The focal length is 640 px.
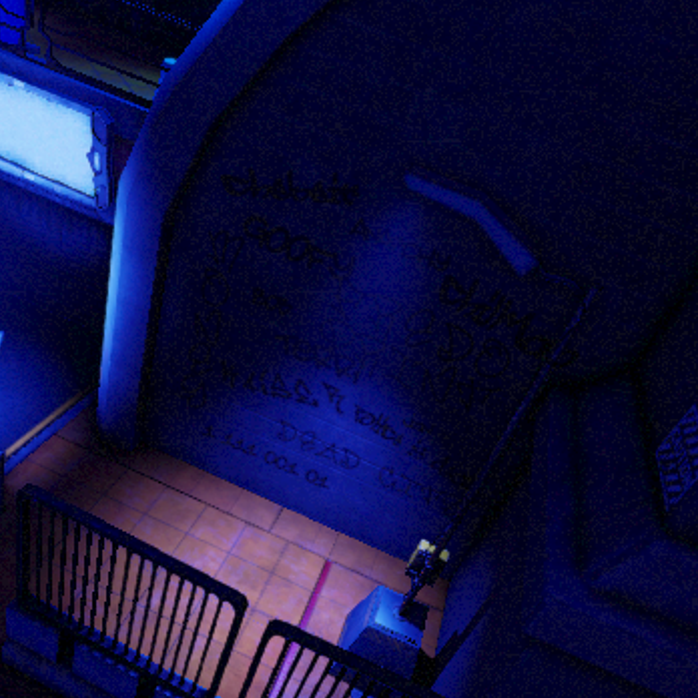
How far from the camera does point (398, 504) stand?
967 centimetres

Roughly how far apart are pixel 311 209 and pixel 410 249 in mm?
1299

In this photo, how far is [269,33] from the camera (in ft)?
23.0

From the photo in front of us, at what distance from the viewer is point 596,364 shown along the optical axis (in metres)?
7.92

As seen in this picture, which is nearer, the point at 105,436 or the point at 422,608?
the point at 422,608

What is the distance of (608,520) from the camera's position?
5668 millimetres

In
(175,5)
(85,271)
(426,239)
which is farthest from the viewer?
(175,5)

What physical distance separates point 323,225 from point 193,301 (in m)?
2.29

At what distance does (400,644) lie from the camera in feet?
25.2

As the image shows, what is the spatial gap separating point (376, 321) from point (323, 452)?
2347 mm

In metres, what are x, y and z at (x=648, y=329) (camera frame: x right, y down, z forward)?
(3.43, -0.18, 7.58)

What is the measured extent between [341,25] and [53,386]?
7.85m

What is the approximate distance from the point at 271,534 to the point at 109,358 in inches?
144

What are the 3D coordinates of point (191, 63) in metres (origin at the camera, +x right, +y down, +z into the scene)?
(-1.76, -3.12, 7.42)

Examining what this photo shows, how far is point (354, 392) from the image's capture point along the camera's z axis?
9009 millimetres

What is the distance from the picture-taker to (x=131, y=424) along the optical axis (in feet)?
32.8

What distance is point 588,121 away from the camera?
688cm

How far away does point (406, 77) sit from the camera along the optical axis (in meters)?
7.16

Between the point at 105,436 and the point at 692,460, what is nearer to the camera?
the point at 692,460

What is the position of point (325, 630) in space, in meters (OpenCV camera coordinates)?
(-0.33, 3.95, 8.58)

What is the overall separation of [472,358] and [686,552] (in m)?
3.66

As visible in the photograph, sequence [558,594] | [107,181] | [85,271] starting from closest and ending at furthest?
[558,594]
[107,181]
[85,271]
